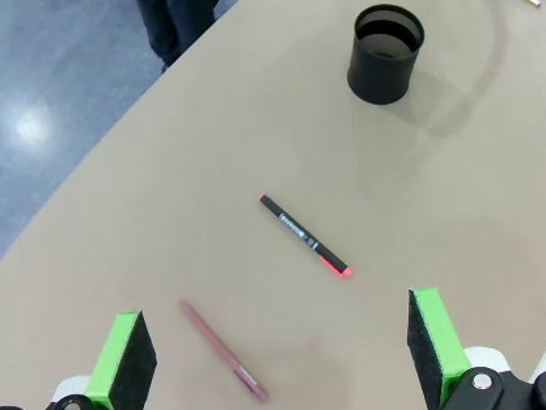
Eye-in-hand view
Operator: Taking the top-left corner as the origin, which would have the minimum y pixel coordinate, the thin reddish-brown pen at pixel (224, 353) or the black pen at pixel (343, 271)?
Robot: the black pen
Operator: Someone facing the camera is told to glance toward the pen holder at pixel (388, 32). With 12 o'clock straight ahead, should they glance nearer 9 o'clock or 3 o'clock?
Robot: 9 o'clock
Operator: If the arm must grab whichever item is horizontally nearer the right edge of the image, which does it take, the black pen at pixel (343, 271) or the thin reddish-brown pen at pixel (224, 353)?
Robot: the black pen
